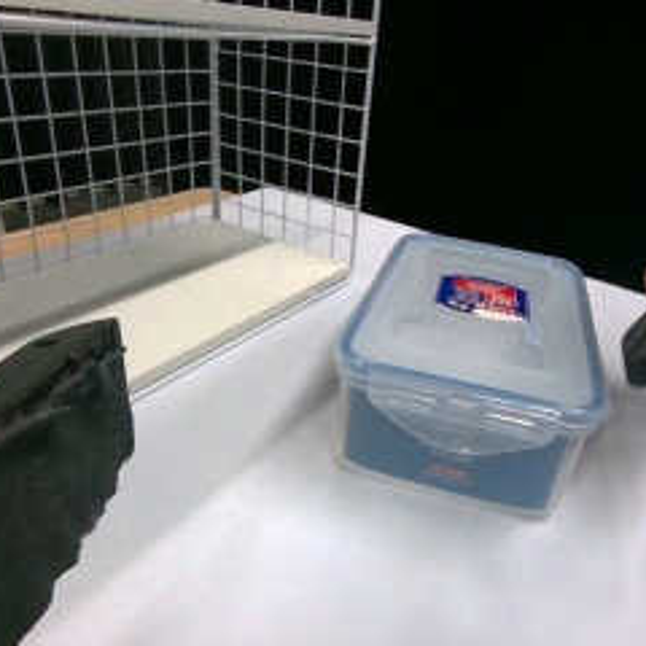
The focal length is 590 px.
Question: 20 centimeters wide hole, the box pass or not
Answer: Yes

